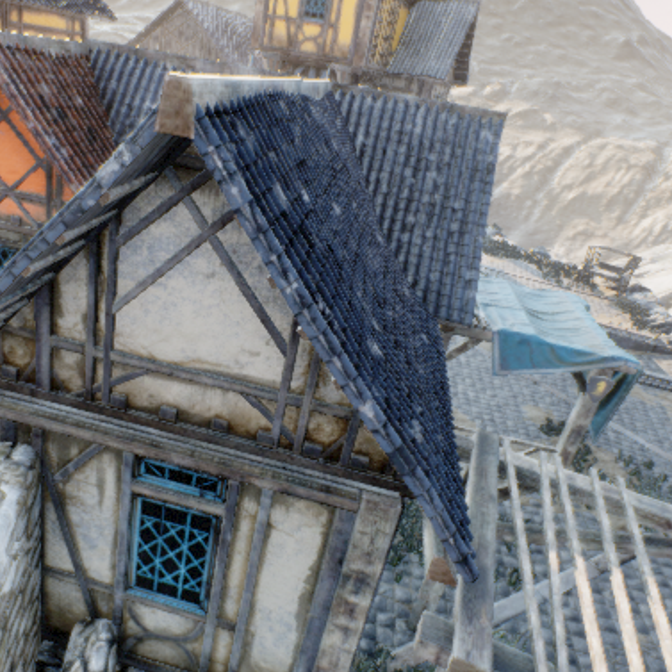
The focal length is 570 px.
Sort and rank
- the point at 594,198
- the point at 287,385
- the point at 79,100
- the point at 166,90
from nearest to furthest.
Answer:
the point at 166,90 < the point at 287,385 < the point at 79,100 < the point at 594,198

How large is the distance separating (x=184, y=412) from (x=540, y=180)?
231 feet

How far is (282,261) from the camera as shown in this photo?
3596 mm

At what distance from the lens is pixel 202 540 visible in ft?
17.6

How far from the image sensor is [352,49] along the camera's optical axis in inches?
729

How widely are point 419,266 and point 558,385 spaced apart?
8579 mm

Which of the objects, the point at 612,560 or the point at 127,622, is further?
the point at 127,622

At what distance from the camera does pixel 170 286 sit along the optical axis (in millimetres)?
4580

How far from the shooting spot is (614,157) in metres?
70.5

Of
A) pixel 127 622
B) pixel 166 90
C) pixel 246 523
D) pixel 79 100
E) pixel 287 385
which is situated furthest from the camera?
pixel 79 100

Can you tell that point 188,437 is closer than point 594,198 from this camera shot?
Yes

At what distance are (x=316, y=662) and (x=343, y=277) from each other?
12.9 ft

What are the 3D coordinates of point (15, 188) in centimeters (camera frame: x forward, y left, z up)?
(881, 531, 244)

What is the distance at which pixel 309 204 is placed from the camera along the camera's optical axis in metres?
4.89

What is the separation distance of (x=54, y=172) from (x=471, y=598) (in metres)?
8.32

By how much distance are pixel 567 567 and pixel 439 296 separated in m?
4.90

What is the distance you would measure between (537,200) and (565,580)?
6270 centimetres

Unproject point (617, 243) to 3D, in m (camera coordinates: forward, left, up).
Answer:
(60.38, -27.71, 9.37)

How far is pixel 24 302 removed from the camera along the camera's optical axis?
183 inches

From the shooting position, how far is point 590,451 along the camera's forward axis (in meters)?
12.9

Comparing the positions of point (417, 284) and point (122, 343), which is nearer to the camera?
point (122, 343)

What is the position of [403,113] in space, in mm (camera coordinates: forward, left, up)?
(10070, -1135, 3909)

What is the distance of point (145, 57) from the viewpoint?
10173 millimetres
